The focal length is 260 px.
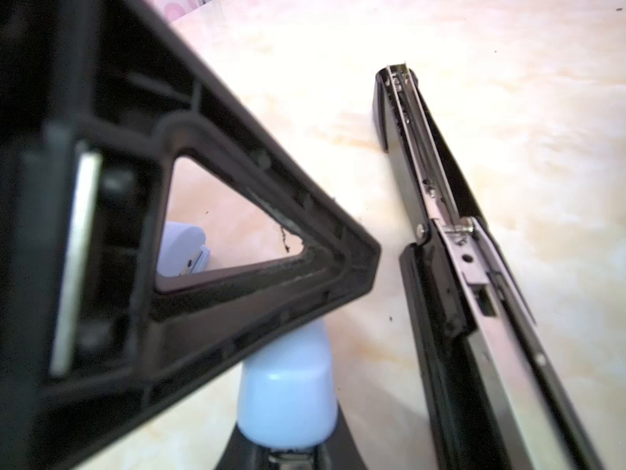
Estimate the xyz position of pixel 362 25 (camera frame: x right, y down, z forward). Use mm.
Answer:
(59, -242, 331)

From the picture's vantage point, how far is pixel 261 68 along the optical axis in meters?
0.290

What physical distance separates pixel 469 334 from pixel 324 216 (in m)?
0.063

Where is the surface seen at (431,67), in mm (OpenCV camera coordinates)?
(105, -141, 247)

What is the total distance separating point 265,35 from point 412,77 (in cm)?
26.7

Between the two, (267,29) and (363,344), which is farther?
(267,29)

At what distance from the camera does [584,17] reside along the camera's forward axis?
271 millimetres

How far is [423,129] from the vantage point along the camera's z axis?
0.493 ft

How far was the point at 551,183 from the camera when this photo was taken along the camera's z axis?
0.157 metres

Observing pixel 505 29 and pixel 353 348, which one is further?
pixel 505 29

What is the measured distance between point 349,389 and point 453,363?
38 millimetres

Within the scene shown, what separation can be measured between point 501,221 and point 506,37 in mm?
224

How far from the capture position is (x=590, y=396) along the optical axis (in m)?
0.100

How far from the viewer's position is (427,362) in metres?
0.100

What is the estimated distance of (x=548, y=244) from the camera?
0.135m

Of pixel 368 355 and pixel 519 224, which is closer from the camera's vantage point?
pixel 368 355

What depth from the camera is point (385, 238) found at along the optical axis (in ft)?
0.475

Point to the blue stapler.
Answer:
[286,387]
